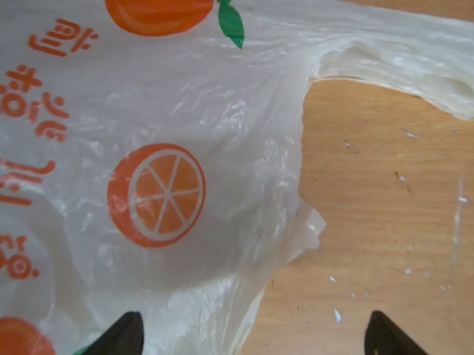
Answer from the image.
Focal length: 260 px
Q: would 14 cm of forward travel leave the gripper short of the plastic bag seen at (x=91, y=87)
Return a boolean.
A: False
Q: gripper has to go left to reach the plastic bag seen at (x=91, y=87)? Return a boolean.
A: True
